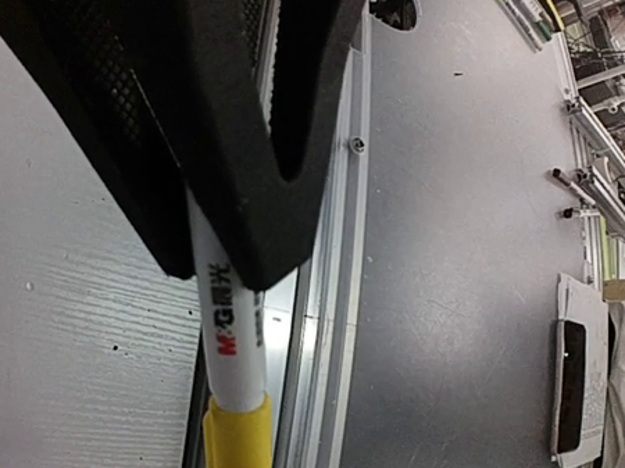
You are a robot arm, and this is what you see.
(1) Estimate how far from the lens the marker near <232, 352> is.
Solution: 71 millimetres.
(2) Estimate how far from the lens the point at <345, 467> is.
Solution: 277 millimetres.
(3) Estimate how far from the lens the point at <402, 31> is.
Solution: 405 millimetres.
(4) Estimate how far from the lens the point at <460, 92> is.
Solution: 444 millimetres.
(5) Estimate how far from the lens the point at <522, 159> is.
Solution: 506 millimetres.
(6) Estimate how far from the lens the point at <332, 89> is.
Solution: 68 millimetres.
